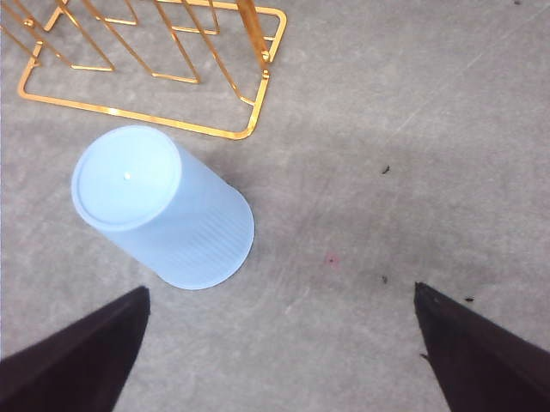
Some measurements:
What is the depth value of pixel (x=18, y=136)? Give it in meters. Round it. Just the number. 0.34
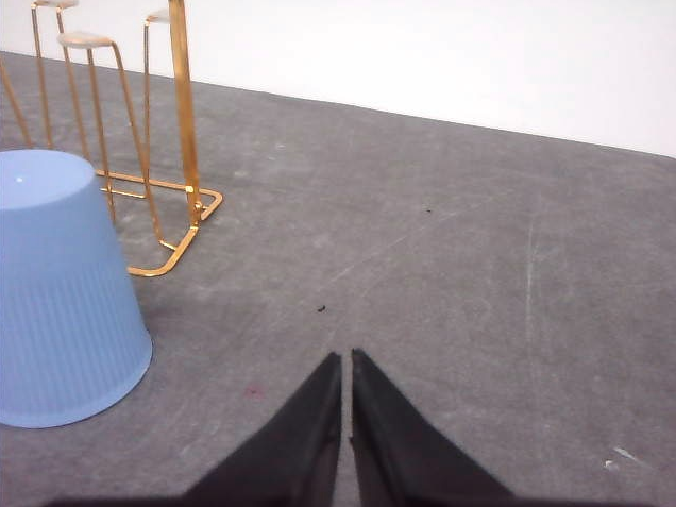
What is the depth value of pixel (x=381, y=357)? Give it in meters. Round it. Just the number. 0.29
